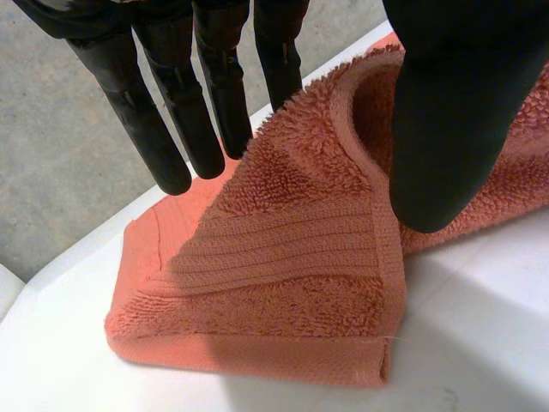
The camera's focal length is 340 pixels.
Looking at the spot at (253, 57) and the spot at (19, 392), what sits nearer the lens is the spot at (19, 392).
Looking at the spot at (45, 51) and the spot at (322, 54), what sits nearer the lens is the spot at (45, 51).
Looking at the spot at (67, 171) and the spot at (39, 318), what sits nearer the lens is the spot at (39, 318).
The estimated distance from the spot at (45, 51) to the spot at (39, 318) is 388 millimetres.
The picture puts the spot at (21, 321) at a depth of 377 millimetres.
